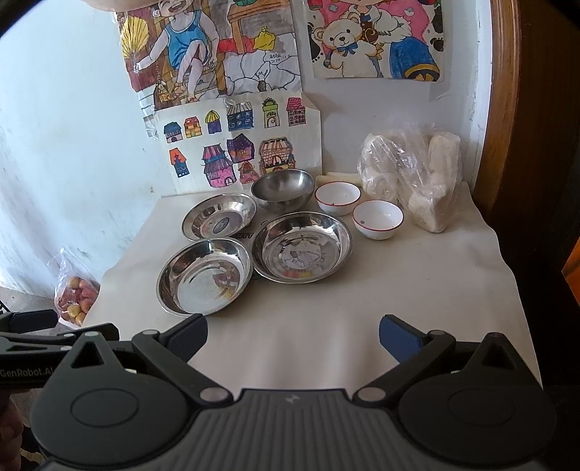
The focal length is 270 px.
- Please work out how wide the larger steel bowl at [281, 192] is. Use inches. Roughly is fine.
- 5 in
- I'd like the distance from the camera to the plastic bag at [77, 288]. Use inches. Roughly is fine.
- 38 in
